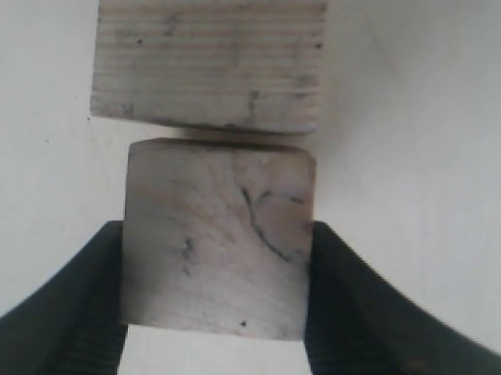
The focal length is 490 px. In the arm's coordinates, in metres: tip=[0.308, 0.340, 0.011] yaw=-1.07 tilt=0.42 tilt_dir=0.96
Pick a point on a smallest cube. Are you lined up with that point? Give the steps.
Smallest cube: pixel (216, 231)
Going straight down, the gripper lands at: (210, 251)
Error right in the image ≈ 0.005 m
Error up in the image ≈ 0.010 m
Image right, in the arm's axes = (cos(yaw), sin(yaw)) = (cos(-1.07), sin(-1.07)) = (0.480, -0.877)
Image up, in the arm's axes = (-sin(yaw), cos(yaw)) = (0.877, 0.480)
Move = error right × image right + error up × image up = 0.005 × (0.480, -0.877) + 0.010 × (0.877, 0.480) = (0.011, 0.000) m
New position = tip + move = (0.308, 0.340) + (0.011, 0.000) = (0.319, 0.340) m
Length of the move = √(0.011² + 0.000²) = 0.011 m
Lined up (within 0.02 m)? 0.011 < 0.02, so yes
